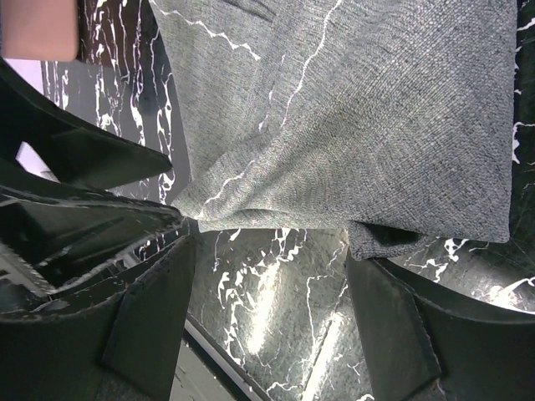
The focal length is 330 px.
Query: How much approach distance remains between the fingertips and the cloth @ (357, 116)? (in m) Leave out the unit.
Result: 0.031
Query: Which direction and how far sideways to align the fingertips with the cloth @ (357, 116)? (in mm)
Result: right 37
